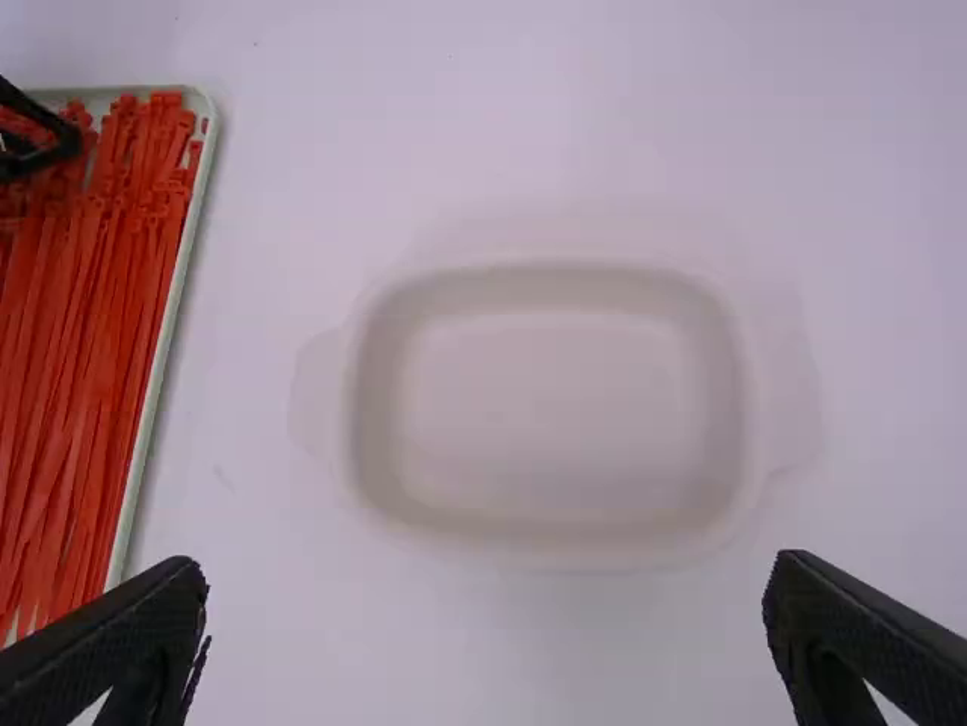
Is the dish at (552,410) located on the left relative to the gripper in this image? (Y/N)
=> N
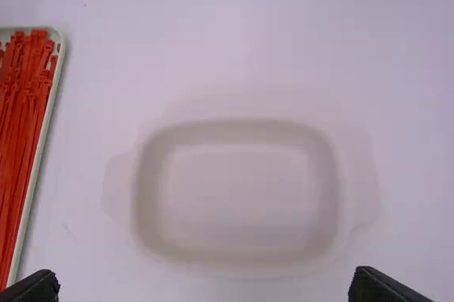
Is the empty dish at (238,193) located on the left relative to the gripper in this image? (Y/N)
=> N
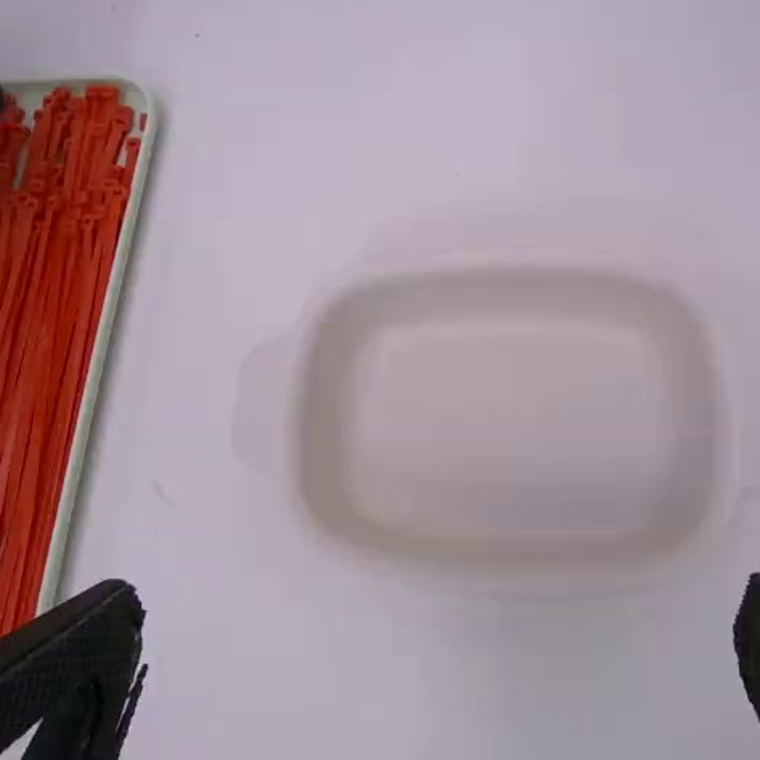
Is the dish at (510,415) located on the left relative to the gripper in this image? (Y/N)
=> N
